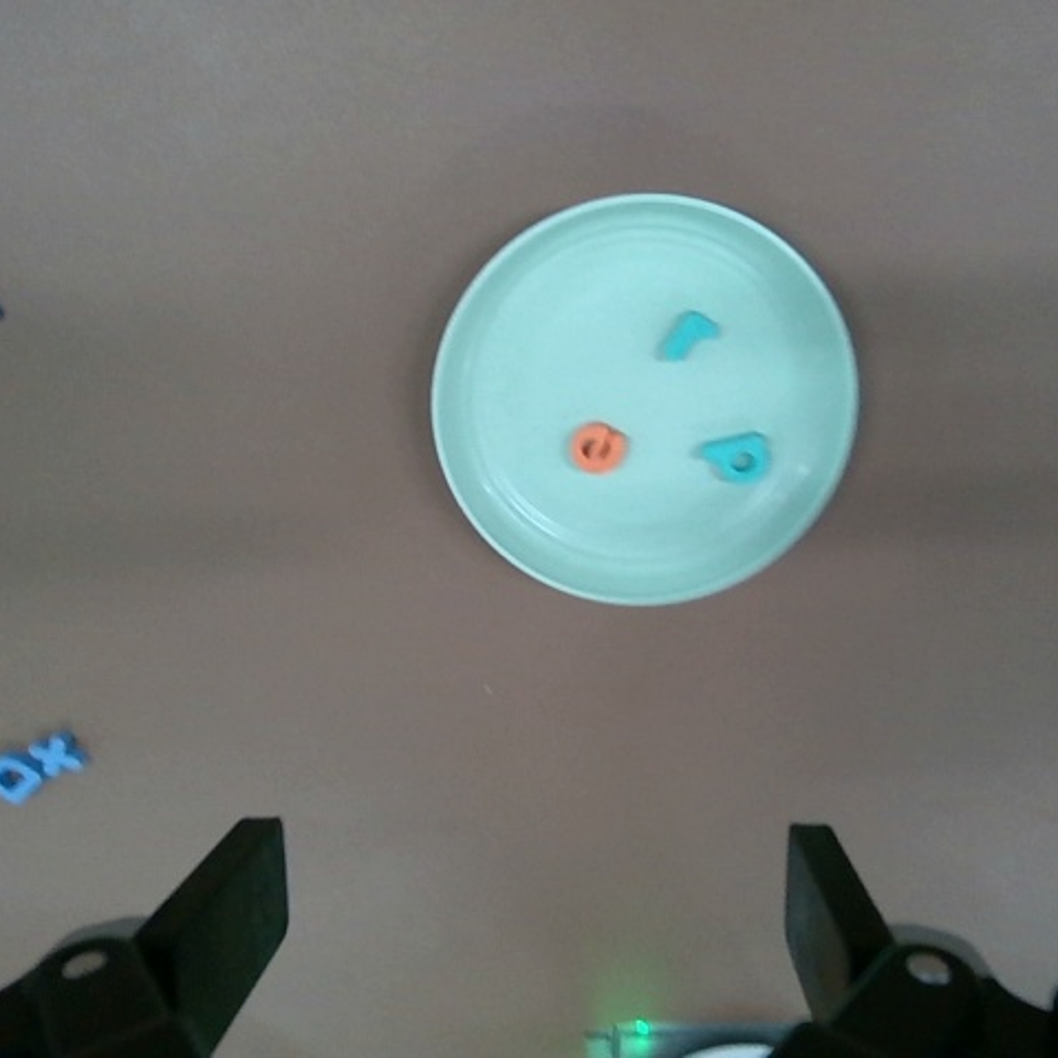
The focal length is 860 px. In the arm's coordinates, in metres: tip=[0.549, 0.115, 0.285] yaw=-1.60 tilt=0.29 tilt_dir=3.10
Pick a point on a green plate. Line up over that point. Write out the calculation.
Green plate: pixel (563, 340)
Going straight down, the gripper lands at: (573, 429)
Error right in the picture ≈ -0.004 m
Error up in the picture ≈ 0.044 m
Picture right, in the arm's axes = (cos(yaw), sin(yaw)) = (cos(-1.60), sin(-1.60)) = (-0.029, -1.000)
Picture up, in the arm's axes = (-sin(yaw), cos(yaw)) = (1.000, -0.029)
Move = error right × picture right + error up × picture up = -0.004 × (-0.029, -1.000) + 0.044 × (1.000, -0.029) = (0.044, 0.003) m
Goal = tip + move = (0.549, 0.115) + (0.044, 0.003) = (0.593, 0.118) m
Distance to move = √(0.044² + 0.003²) = 0.044 m
Lined up already (within 0.02 m)? 0.044 ≥ 0.02, so no
